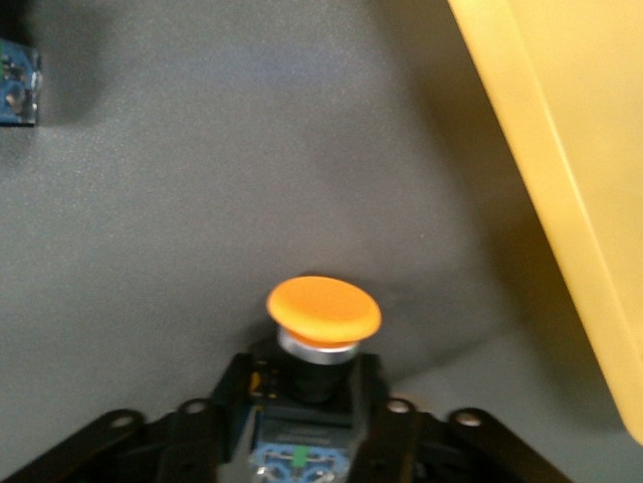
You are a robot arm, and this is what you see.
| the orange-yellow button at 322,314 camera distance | 129 mm. |
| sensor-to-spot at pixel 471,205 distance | 152 mm. |
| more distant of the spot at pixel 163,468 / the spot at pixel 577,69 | The spot at pixel 577,69. |
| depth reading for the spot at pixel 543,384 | 178 mm. |
